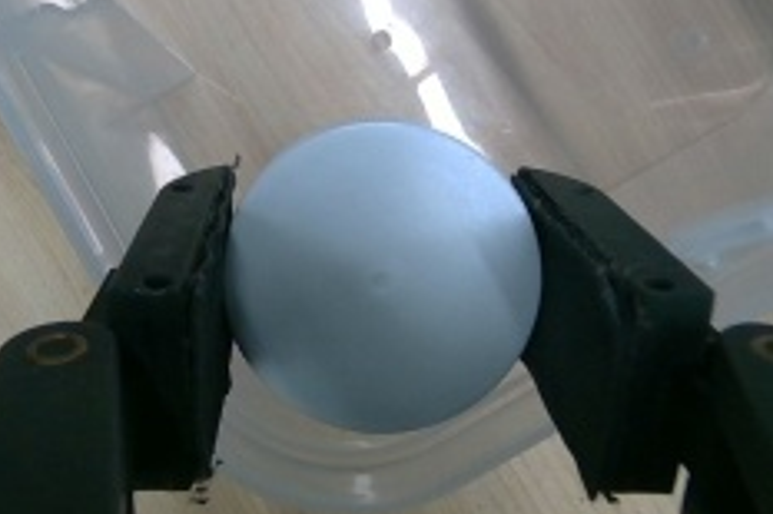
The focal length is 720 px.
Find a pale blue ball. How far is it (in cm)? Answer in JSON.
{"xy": [379, 276], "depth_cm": 8.5}
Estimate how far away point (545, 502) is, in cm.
21.5
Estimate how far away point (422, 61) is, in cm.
21.4
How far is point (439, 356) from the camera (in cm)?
8.5
